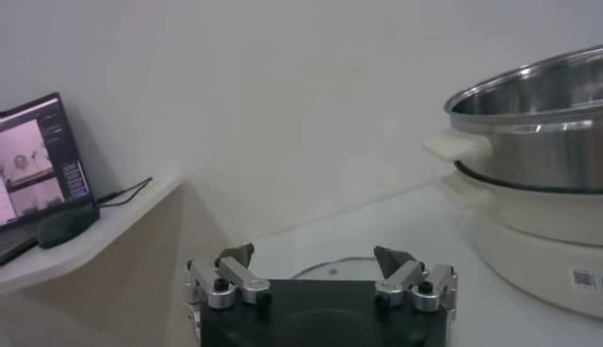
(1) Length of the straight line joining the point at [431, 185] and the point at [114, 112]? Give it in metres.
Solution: 0.712 meters
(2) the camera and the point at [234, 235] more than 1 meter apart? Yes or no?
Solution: No
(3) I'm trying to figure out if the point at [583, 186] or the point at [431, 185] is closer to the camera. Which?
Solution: The point at [583, 186]
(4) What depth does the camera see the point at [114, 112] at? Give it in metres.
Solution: 0.675 meters
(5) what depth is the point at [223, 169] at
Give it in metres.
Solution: 0.703 meters
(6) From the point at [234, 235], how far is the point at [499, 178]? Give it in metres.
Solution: 0.592 meters
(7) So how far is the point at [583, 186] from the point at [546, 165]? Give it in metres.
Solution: 0.029 meters
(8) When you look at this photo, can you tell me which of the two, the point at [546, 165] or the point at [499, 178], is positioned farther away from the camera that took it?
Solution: The point at [499, 178]
